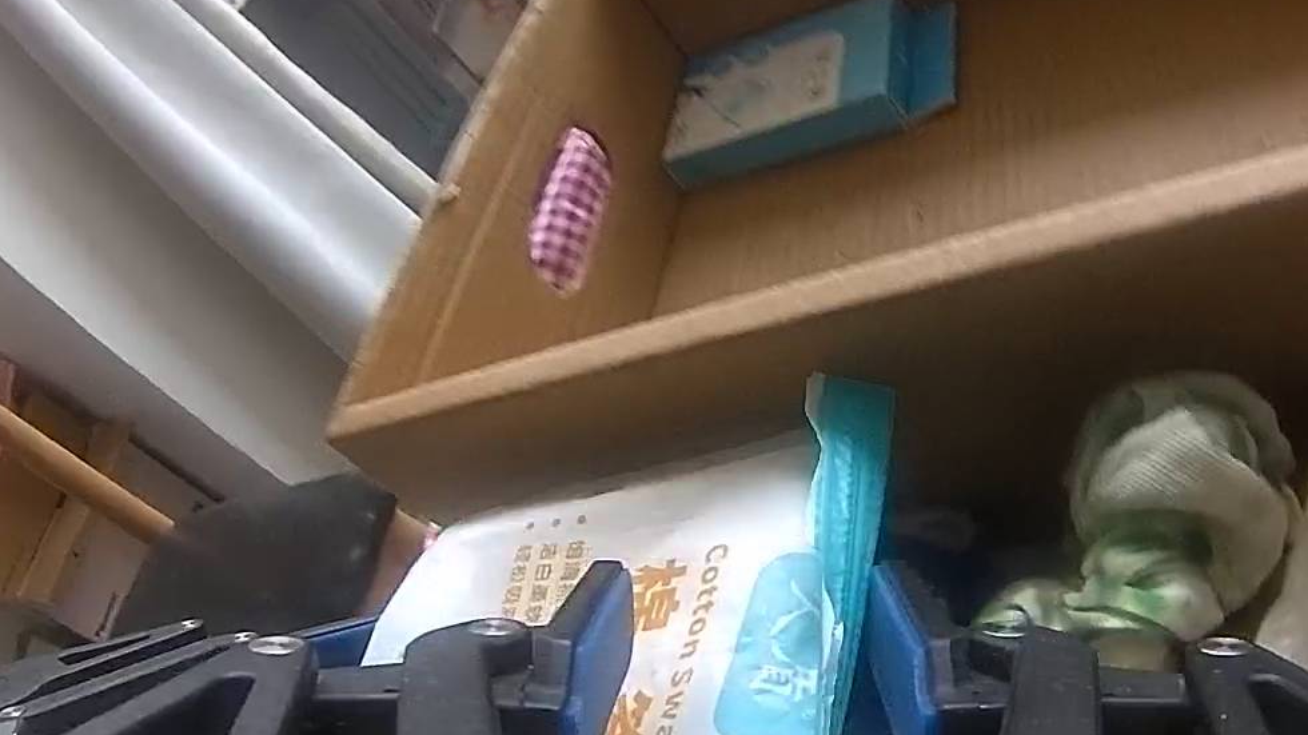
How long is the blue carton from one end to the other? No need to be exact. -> 13 centimetres
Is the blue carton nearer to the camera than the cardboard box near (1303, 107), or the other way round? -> the cardboard box
